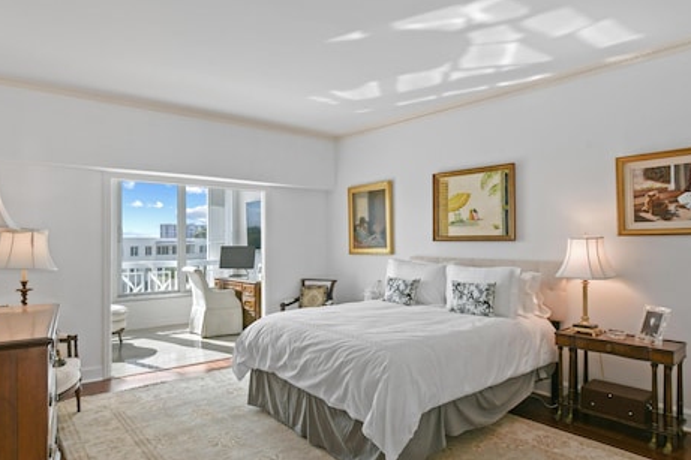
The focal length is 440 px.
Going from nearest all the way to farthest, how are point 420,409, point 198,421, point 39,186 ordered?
1. point 420,409
2. point 198,421
3. point 39,186

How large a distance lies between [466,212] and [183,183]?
10.6 ft

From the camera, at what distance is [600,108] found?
12.5 ft

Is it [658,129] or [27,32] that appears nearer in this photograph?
[27,32]

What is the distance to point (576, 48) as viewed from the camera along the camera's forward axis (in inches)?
134

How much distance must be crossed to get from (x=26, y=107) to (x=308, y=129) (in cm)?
302

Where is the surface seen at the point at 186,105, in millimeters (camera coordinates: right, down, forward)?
(-1657, -1287, 4500)

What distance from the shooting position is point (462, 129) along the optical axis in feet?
15.6

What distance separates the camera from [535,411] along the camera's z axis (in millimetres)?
3711

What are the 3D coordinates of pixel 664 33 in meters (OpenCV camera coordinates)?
(2.18, -1.34, 3.22)

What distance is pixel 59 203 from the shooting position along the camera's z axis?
13.4ft

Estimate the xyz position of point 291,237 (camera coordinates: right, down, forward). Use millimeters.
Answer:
(-750, 108, 5977)

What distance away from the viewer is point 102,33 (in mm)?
2908

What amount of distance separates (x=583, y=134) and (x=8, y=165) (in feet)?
16.7

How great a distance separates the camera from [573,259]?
3599mm

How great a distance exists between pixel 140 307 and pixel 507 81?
6.01m

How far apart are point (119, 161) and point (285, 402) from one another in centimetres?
285

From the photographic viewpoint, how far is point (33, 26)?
2779 millimetres

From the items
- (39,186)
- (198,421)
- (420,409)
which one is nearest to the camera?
(420,409)

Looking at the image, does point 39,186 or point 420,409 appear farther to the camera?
point 39,186

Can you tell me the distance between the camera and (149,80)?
12.4ft

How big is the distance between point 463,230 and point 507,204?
520mm

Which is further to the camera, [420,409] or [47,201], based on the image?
[47,201]
